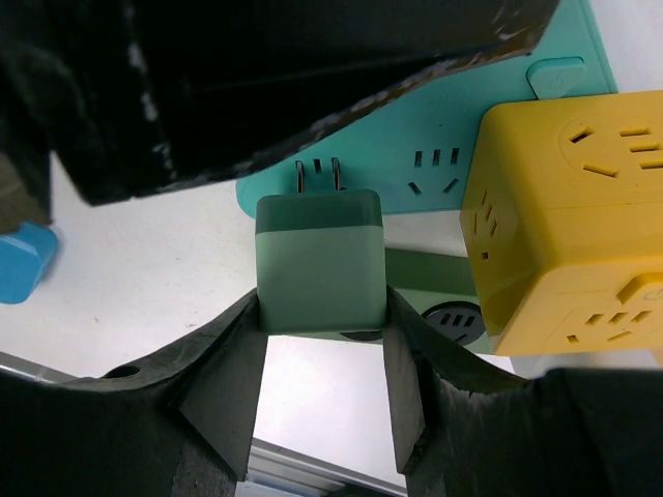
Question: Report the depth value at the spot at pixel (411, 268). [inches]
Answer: 8.1 in

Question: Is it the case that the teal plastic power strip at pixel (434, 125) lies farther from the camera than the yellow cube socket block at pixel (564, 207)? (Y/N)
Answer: Y

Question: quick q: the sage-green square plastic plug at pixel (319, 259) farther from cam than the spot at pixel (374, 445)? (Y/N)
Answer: N

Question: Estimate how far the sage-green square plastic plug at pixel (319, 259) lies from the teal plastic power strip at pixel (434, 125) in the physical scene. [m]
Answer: 0.056 m

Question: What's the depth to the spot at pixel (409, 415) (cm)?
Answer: 8.9 cm

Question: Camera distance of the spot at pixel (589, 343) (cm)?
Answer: 12.2 cm

